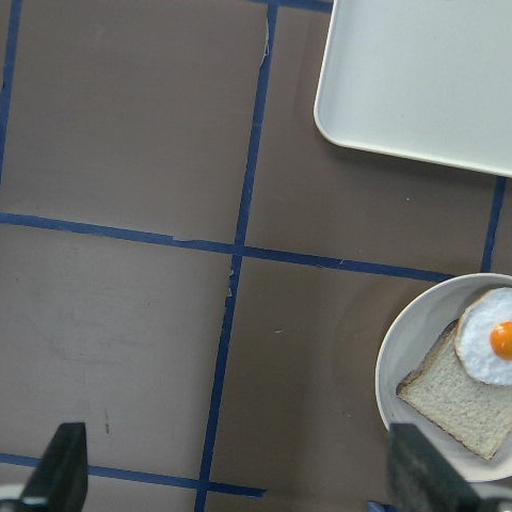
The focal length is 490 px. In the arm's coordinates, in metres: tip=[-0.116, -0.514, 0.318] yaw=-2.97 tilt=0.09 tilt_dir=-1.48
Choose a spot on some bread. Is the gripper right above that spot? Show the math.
Bread: pixel (477, 411)
Going straight down, the gripper lands at: (208, 310)
Error right in the image: about 0.254 m
Error up in the image: about -0.100 m
Image right, in the arm's axes = (cos(yaw), sin(yaw)) = (cos(-2.97), sin(-2.97)) = (-0.985, -0.171)
Image up, in the arm's axes = (-sin(yaw), cos(yaw)) = (0.171, -0.985)
Move = error right * image right + error up * image up = 0.254 * (-0.985, -0.171) + (-0.100) * (0.171, -0.985) = (-0.267, 0.055) m
Goal = tip + move = (-0.116, -0.514) + (-0.267, 0.055) = (-0.383, -0.459) m
Distance to move = sqrt((-0.267)^2 + 0.055^2) = 0.273 m
Lined up (within 0.02 m)? 0.273 >= 0.02, so no
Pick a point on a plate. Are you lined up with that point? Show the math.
Plate: pixel (420, 322)
Going straight down, the gripper lands at: (208, 310)
Error right in the image: about 0.203 m
Error up in the image: about -0.015 m
Image right, in the arm's axes = (cos(yaw), sin(yaw)) = (cos(-2.97), sin(-2.97)) = (-0.985, -0.171)
Image up, in the arm's axes = (-sin(yaw), cos(yaw)) = (0.171, -0.985)
Move = error right * image right + error up * image up = 0.203 * (-0.985, -0.171) + (-0.015) * (0.171, -0.985) = (-0.203, -0.020) m
Goal = tip + move = (-0.116, -0.514) + (-0.203, -0.020) = (-0.319, -0.534) m
Distance to move = sqrt((-0.203)^2 + (-0.020)^2) = 0.204 m
Lined up (within 0.02 m)? 0.204 >= 0.02, so no
